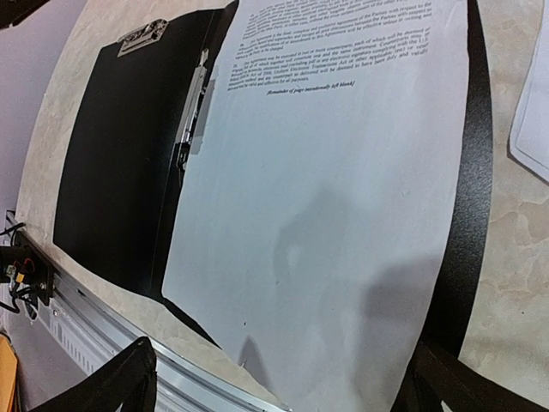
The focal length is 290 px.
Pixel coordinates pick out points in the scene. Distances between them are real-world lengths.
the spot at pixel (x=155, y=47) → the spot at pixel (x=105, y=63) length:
12.4 cm
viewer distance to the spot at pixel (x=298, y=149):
17.9 cm
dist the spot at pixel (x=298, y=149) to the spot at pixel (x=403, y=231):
8.1 cm
